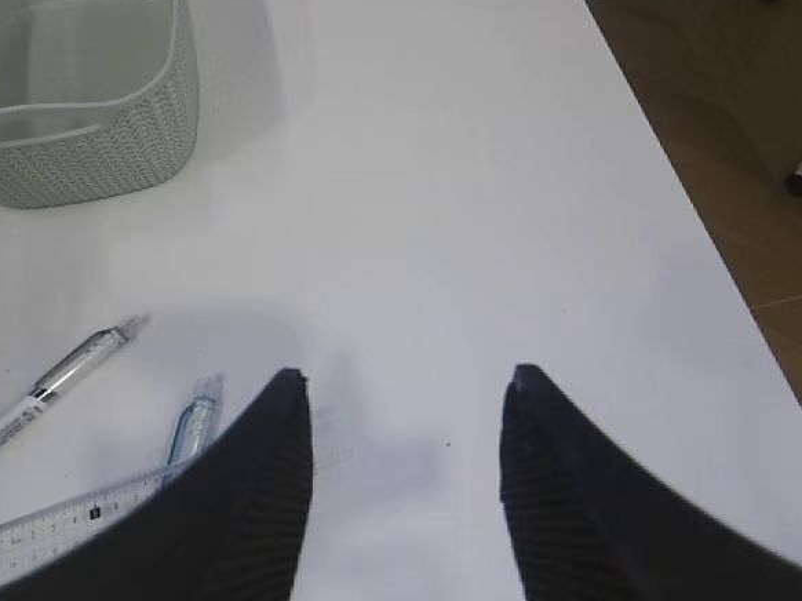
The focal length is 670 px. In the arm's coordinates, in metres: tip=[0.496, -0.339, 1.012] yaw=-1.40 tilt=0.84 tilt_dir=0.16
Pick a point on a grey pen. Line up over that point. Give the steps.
Grey pen: pixel (105, 342)
Spot straight below the gripper: (388, 486)
Offset right in the image ≈ -0.150 m
Offset up in the image ≈ 0.074 m
Image right, in the arm's axes = (cos(yaw), sin(yaw)) = (cos(-1.40), sin(-1.40)) = (0.170, -0.985)
Image up, in the arm's axes = (-sin(yaw), cos(yaw)) = (0.985, 0.170)
Move = offset right × image right + offset up × image up = -0.150 × (0.170, -0.985) + 0.074 × (0.985, 0.170) = (0.047, 0.160) m
Goal = tip + move = (0.496, -0.339) + (0.047, 0.160) = (0.543, -0.179) m
Distance to move = √(0.047² + 0.160²) = 0.167 m
Lined up to begin with (within 0.02 m)? 0.167 ≥ 0.02, so no
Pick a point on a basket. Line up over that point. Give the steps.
Basket: pixel (83, 70)
Spot straight below the gripper: (388, 486)
Offset right in the image ≈ -0.204 m
Offset up in the image ≈ 0.270 m
Image right, in the arm's axes = (cos(yaw), sin(yaw)) = (cos(-1.40), sin(-1.40)) = (0.170, -0.985)
Image up, in the arm's axes = (-sin(yaw), cos(yaw)) = (0.985, 0.170)
Move = offset right × image right + offset up × image up = -0.204 × (0.170, -0.985) + 0.270 × (0.985, 0.170) = (0.231, 0.247) m
Goal = tip + move = (0.496, -0.339) + (0.231, 0.247) = (0.727, -0.092) m
Distance to move = √(0.231² + 0.247²) = 0.338 m
Lined up to begin with (within 0.02 m)? 0.338 ≥ 0.02, so no
